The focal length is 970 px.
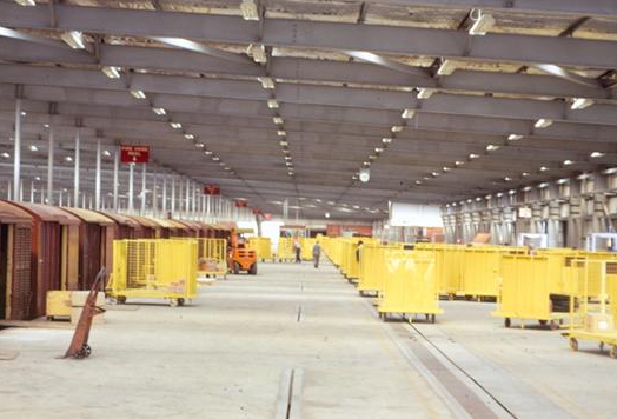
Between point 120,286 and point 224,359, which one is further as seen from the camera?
point 120,286

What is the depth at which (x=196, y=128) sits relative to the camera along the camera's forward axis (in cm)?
3595

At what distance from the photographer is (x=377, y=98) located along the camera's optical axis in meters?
27.1

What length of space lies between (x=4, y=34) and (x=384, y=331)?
412 inches

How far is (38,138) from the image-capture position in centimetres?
4265

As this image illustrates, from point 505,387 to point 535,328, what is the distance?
988 centimetres

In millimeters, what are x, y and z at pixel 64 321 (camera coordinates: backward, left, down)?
(-21639, 5518, 2540)

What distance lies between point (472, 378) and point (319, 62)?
1090 cm

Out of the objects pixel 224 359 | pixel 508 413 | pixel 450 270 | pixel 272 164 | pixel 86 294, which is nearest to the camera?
pixel 508 413

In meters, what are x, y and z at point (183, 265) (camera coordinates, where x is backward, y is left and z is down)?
(-28.03, 3.64, 1.63)

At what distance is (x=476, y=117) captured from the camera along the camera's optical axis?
3112cm

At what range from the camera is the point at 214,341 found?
733 inches

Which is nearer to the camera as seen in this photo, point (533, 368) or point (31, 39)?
point (533, 368)

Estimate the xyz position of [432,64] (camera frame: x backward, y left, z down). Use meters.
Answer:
(-23.59, -2.98, -3.50)

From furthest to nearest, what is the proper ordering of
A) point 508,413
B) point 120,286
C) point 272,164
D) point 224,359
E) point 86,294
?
point 272,164, point 120,286, point 86,294, point 224,359, point 508,413

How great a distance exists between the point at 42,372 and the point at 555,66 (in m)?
13.2

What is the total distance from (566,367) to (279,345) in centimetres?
523

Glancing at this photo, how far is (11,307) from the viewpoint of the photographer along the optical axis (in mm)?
20306

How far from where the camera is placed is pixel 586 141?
3705 centimetres

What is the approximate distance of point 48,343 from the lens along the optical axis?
57.2 ft

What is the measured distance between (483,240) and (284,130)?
14.9m

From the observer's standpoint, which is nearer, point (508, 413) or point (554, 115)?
point (508, 413)

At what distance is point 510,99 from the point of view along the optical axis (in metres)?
28.4
